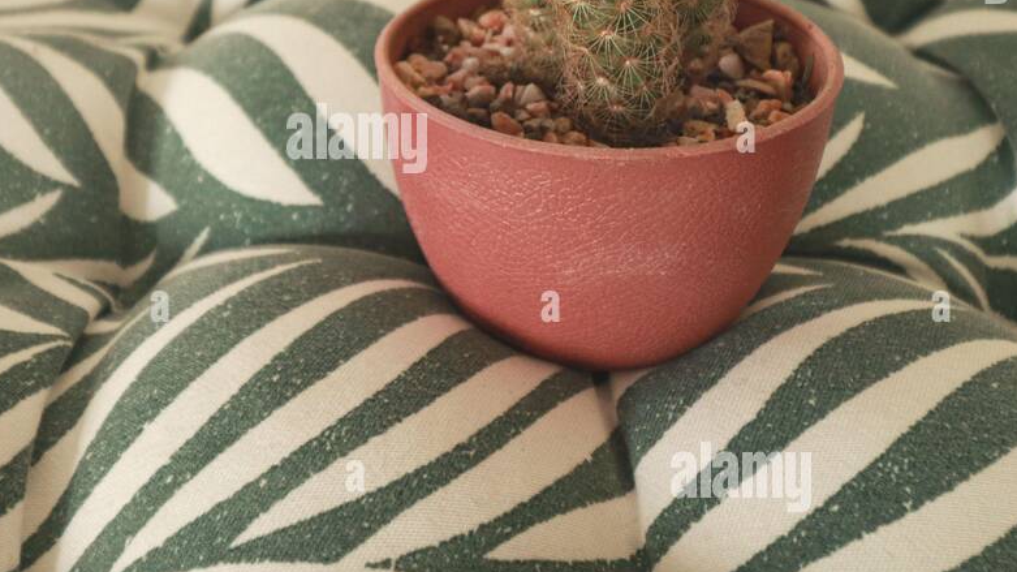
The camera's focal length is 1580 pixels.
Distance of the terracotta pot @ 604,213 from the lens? 12.7 in.
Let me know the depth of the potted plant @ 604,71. 12.7 in.
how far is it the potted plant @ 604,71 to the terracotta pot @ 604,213 1.1 in.
